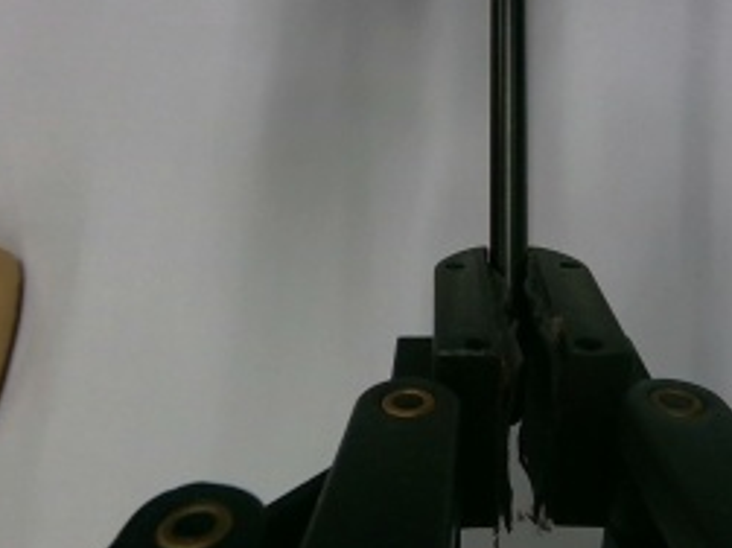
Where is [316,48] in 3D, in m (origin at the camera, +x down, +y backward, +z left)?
(-0.071, -0.201, 0.015)

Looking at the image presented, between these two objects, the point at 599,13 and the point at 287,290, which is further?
the point at 287,290

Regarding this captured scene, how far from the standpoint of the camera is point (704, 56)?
0.131 metres

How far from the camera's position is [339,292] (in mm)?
171

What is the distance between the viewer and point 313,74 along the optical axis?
0.199 meters

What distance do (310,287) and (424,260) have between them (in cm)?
3.6

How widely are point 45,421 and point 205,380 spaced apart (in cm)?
7.6

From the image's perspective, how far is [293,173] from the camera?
0.633 ft

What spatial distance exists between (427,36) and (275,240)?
7.3 cm

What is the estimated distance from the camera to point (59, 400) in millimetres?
228

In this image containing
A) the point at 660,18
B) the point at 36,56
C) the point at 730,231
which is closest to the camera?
the point at 730,231

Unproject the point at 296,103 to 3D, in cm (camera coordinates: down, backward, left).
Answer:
(-5.3, -20.0, 2.1)

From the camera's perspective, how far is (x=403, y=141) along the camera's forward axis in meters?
0.172

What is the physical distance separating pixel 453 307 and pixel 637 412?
3.0 cm

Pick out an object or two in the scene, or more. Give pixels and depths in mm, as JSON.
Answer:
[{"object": "brush handle", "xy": [505, 94], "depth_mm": 106}]

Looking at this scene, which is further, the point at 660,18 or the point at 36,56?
the point at 36,56

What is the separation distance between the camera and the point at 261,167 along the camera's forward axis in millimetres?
201

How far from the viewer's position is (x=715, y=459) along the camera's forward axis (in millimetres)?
59
